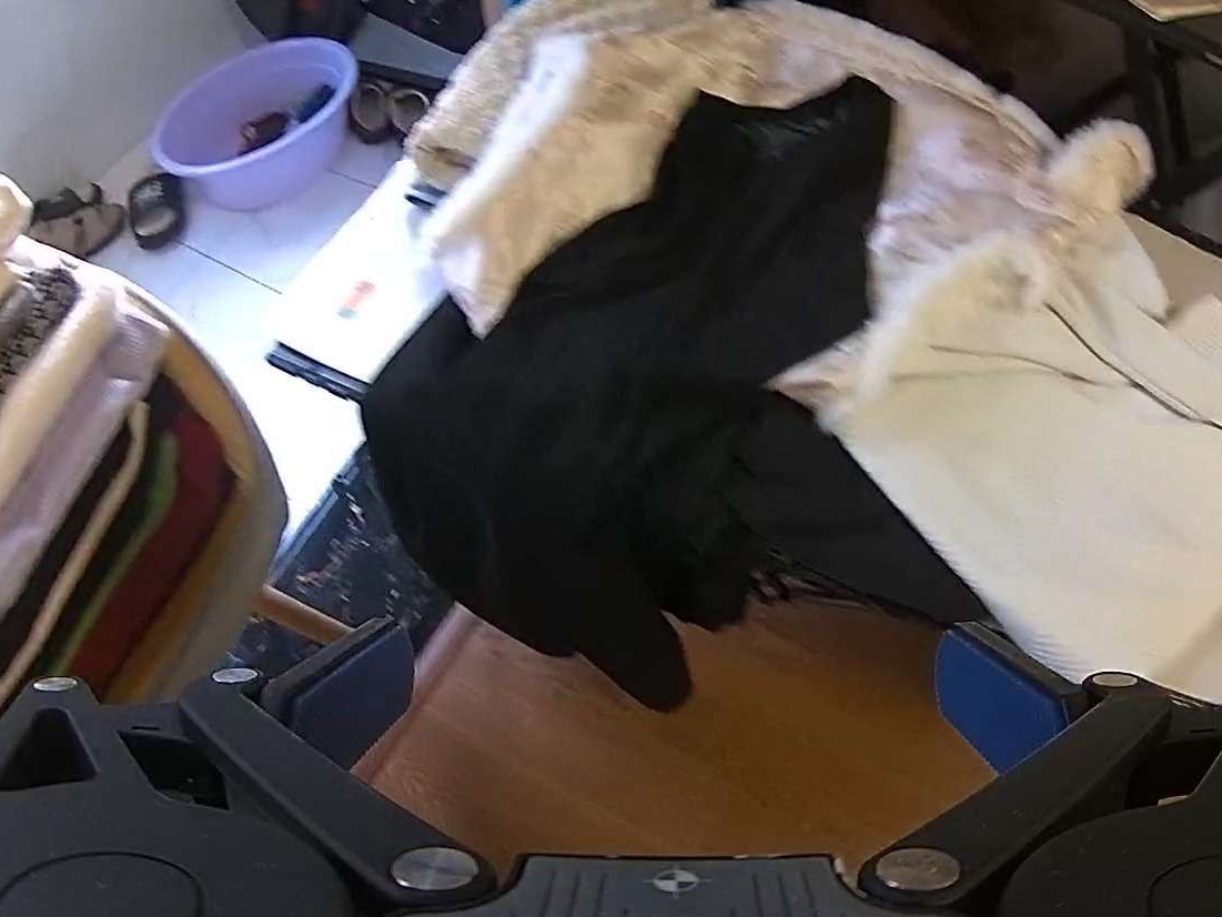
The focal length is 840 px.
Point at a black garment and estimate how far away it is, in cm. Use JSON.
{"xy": [543, 457], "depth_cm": 51.6}
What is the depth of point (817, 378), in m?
0.511
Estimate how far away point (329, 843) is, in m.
0.063
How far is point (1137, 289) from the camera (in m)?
0.566
